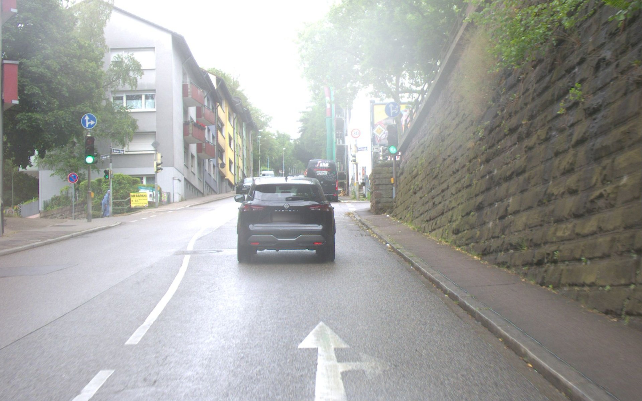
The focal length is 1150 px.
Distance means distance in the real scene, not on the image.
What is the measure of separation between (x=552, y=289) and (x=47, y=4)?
3802 centimetres

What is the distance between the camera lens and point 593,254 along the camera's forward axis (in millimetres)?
12581

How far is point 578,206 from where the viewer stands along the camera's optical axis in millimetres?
13882

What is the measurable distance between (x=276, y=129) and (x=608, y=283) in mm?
9403

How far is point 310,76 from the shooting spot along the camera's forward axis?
47.0 m

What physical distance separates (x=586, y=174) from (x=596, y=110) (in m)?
0.77

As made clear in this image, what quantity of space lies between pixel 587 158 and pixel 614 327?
11.1ft

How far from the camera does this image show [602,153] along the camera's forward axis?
42.6 feet

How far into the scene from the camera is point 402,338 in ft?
38.0

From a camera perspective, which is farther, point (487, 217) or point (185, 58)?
point (185, 58)

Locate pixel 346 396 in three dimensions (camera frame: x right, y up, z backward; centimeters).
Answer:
(20, -146, -842)

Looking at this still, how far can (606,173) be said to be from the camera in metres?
12.7

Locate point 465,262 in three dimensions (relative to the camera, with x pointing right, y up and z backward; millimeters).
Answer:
(2546, -1134, -19919)

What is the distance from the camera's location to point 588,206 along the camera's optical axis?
13.2 metres

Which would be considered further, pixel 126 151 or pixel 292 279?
pixel 126 151

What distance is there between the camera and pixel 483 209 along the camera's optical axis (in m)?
21.4

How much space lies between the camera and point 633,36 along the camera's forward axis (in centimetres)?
1248

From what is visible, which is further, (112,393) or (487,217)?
(487,217)

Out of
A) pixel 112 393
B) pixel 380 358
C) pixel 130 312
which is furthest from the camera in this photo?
pixel 130 312

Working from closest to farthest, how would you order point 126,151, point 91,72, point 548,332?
point 548,332
point 91,72
point 126,151

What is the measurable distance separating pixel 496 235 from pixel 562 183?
470 centimetres

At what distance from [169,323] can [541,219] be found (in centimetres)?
573

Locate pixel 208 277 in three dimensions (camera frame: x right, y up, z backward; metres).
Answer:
(-1.80, -1.30, -18.62)
